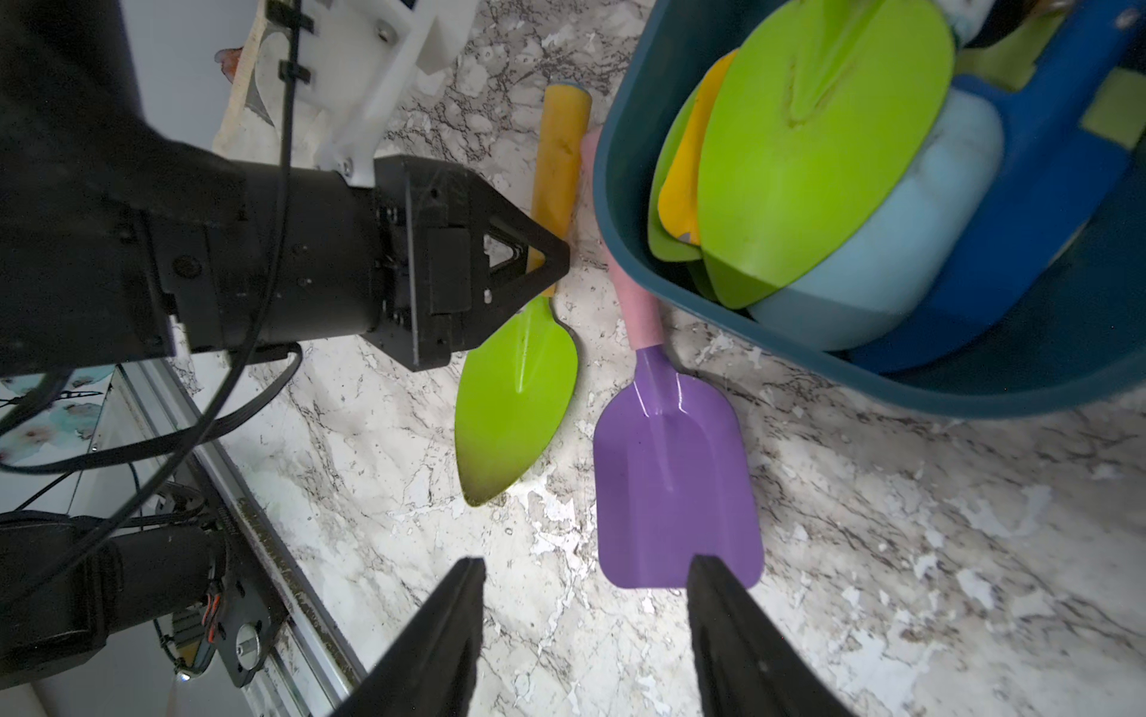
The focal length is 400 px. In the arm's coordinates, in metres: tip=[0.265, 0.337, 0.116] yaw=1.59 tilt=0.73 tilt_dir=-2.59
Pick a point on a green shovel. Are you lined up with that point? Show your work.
Green shovel: at (515, 402)
Spot straight below the gripper: (667, 505)
Offset right in the picture: about -0.085 m
Offset up in the picture: about 0.046 m
Picture right, in the arm's axes = (cos(yaw), sin(yaw)) = (cos(1.59), sin(1.59)) = (-0.019, 1.000)
Picture up, in the arm's axes = (-sin(yaw), cos(yaw)) = (-1.000, -0.019)
Move = offset right * picture right + offset up * picture up = -0.085 * (-0.019, 1.000) + 0.046 * (-1.000, -0.019) = (-0.044, -0.086) m
New position = tip + move = (0.265, 0.337) + (-0.044, -0.086) = (0.221, 0.251) m
Distance to move = sqrt((-0.044)^2 + (-0.086)^2) = 0.097 m
Lined up (within 0.02 m)? 0.097 >= 0.02, so no
